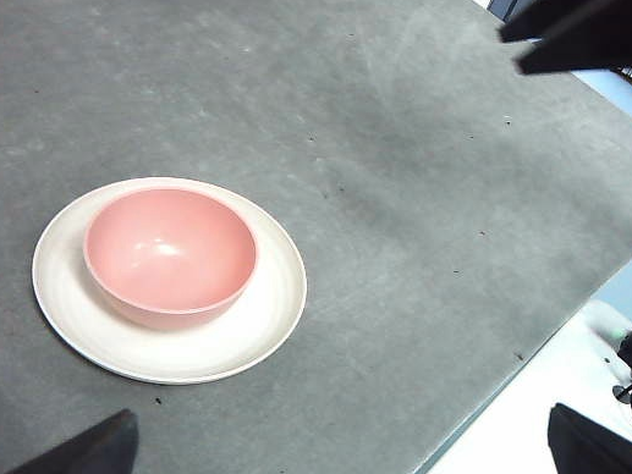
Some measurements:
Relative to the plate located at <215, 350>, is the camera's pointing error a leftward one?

No.

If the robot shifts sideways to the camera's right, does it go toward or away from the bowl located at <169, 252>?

Away from.

